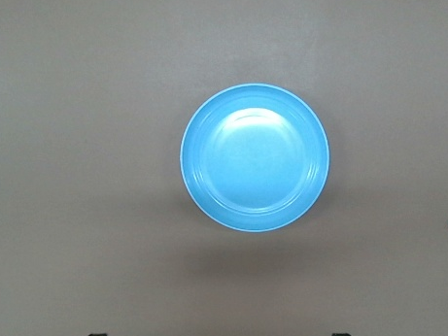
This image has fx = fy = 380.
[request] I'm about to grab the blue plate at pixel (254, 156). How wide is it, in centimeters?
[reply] approximately 19.7 centimeters
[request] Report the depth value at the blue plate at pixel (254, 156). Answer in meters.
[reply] approximately 0.519 meters
